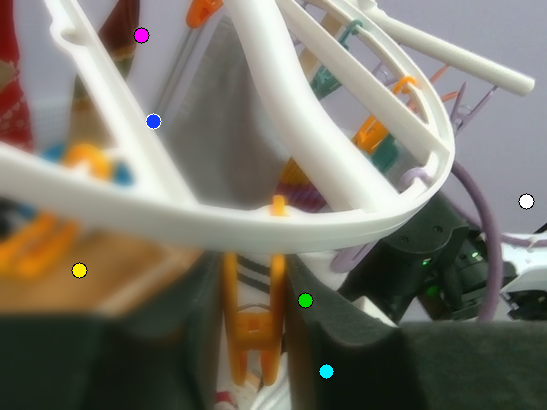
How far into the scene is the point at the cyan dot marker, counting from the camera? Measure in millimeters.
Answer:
54 millimeters
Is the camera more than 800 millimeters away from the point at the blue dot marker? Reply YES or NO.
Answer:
YES
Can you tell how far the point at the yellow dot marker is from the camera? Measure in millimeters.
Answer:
568 millimeters
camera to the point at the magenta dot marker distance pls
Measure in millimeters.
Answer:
786 millimeters
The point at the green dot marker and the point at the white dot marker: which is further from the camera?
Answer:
the point at the white dot marker
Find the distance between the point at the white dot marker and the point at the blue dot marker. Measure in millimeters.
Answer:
890 millimeters
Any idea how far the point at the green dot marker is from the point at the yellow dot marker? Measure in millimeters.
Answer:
579 millimeters
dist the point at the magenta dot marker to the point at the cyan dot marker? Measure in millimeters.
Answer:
882 millimeters
